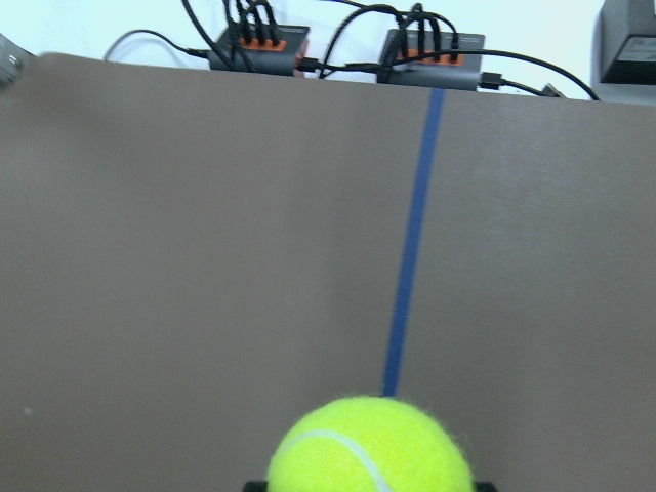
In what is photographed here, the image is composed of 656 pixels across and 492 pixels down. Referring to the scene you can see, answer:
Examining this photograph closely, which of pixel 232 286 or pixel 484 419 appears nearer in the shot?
pixel 484 419

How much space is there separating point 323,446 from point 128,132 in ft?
1.096

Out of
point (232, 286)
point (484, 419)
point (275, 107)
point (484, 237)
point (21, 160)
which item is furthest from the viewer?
point (21, 160)

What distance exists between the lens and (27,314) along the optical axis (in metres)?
0.363

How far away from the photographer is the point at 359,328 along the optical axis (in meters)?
0.313

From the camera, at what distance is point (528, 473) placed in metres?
0.275

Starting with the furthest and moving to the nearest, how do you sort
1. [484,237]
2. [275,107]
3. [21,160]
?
1. [21,160]
2. [275,107]
3. [484,237]

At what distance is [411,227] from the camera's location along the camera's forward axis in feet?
1.055

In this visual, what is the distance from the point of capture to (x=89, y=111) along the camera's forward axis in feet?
1.290

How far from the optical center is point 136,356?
33.8cm

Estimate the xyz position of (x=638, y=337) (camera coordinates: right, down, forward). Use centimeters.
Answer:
(18.4, 5.6, 28.0)

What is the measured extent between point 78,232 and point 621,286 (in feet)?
1.264

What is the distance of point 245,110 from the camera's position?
366 millimetres

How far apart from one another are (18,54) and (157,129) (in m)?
0.164

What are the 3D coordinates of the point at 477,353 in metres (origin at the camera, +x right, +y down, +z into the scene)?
(0.093, 0.068, 0.295)

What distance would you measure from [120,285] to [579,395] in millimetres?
318

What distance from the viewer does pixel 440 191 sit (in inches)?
12.72

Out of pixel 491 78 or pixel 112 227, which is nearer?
pixel 112 227

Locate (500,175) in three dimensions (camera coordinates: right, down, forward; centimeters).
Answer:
(11.6, -4.6, 31.7)

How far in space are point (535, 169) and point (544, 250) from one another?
0.055 meters

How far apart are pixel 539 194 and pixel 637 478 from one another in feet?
0.572

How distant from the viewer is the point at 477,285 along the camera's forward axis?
0.999ft

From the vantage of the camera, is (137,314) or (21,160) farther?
(21,160)
